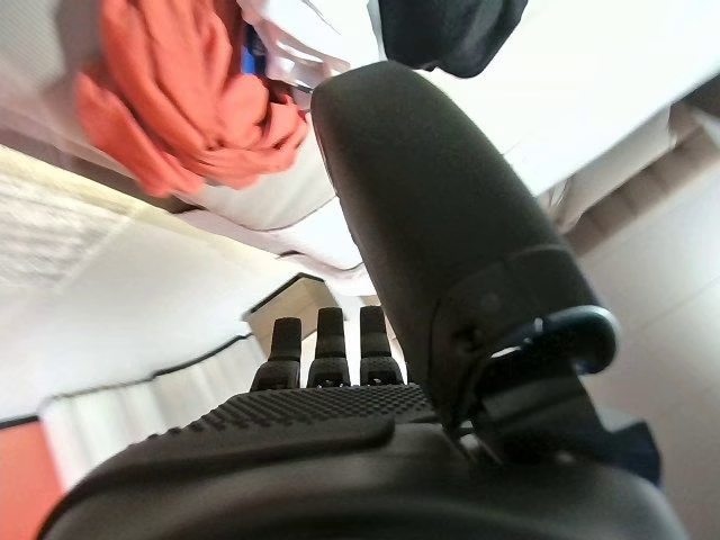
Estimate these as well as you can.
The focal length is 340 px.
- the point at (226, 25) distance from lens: 11 inches
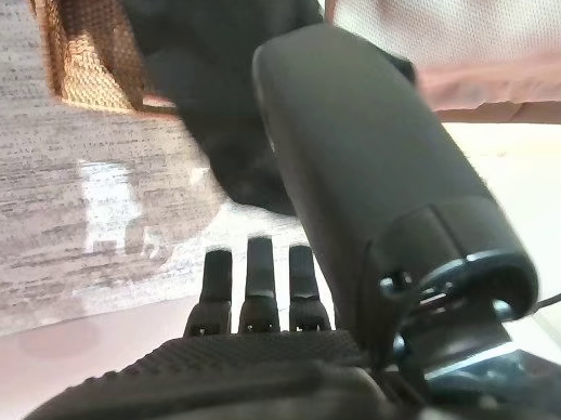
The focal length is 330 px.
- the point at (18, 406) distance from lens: 31 inches
